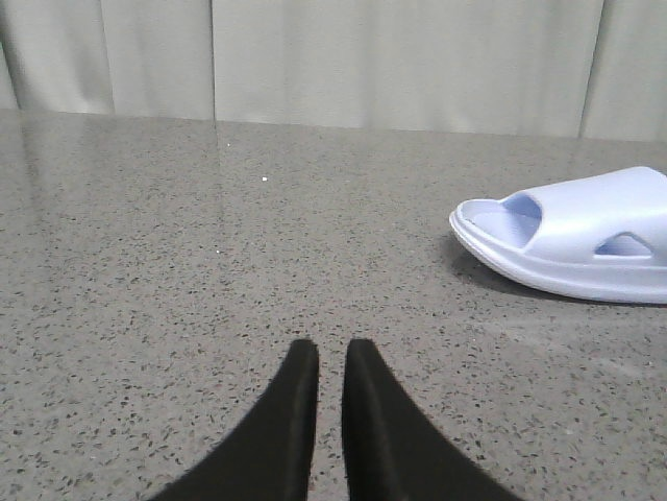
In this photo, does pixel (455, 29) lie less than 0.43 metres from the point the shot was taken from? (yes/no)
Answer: No.
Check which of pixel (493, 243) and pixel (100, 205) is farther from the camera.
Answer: It would be pixel (100, 205).
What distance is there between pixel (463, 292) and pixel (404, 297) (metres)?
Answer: About 0.035 metres apart.
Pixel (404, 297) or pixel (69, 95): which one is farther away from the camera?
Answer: Pixel (69, 95).
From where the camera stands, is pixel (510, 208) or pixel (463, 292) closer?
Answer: Pretty sure it's pixel (463, 292).
